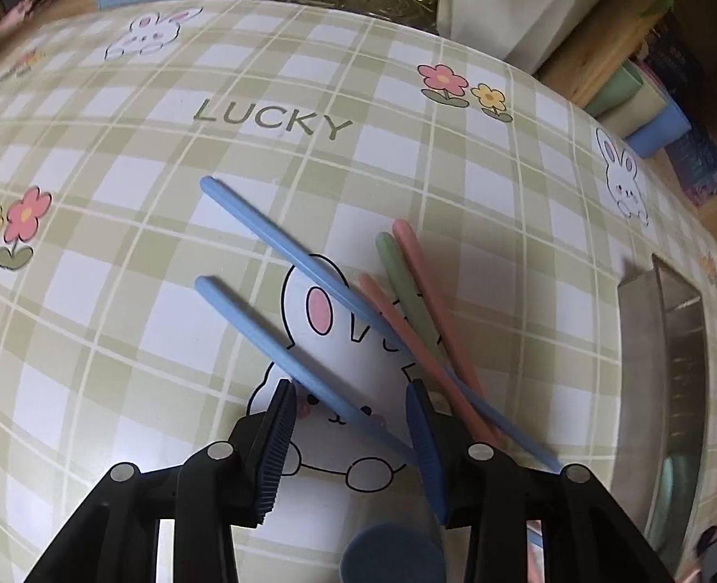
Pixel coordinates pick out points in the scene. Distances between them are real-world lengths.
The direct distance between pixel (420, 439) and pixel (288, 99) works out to 0.192 m.
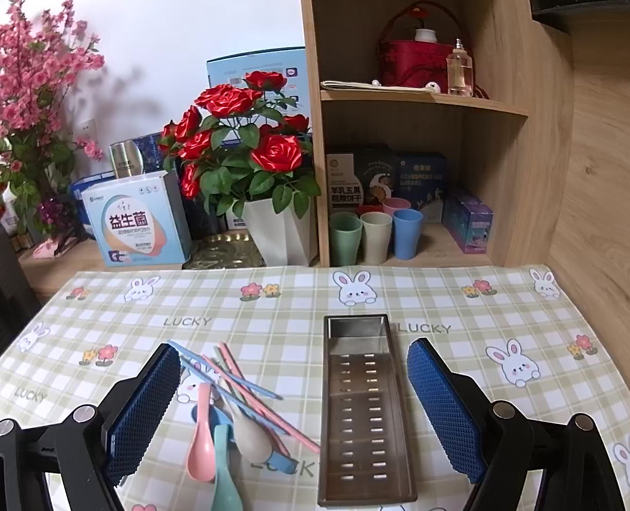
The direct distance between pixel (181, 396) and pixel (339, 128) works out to 0.759 m.
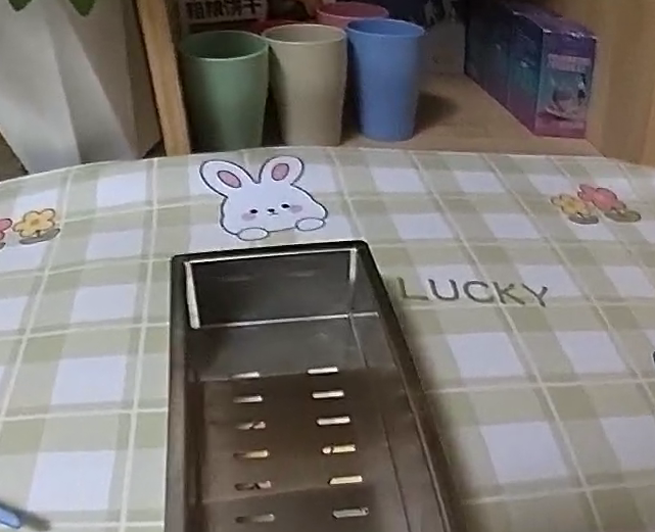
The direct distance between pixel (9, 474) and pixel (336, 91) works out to 0.408 m.
